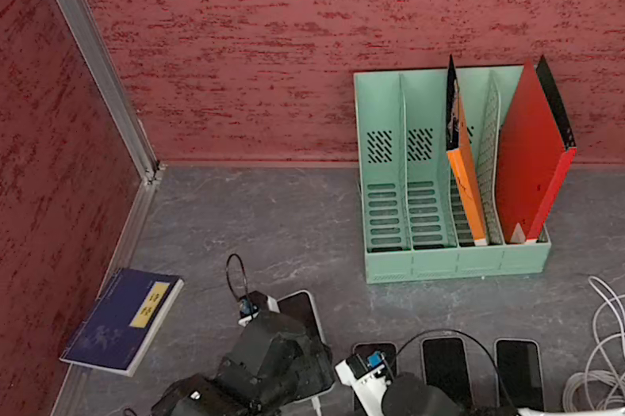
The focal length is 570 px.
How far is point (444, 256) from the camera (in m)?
1.00
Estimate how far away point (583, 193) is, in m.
1.20
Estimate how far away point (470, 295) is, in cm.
103.6
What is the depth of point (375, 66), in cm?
107.7
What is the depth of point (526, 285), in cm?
104.7
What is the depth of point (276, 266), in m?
1.07
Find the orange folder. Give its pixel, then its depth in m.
(458, 147), 0.829 m
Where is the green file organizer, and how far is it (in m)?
(416, 227), 1.128 m
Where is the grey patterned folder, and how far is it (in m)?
(492, 104), 1.049 m
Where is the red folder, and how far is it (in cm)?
(532, 180), 91.4 cm
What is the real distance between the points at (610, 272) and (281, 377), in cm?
68.7
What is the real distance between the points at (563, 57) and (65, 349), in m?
1.01
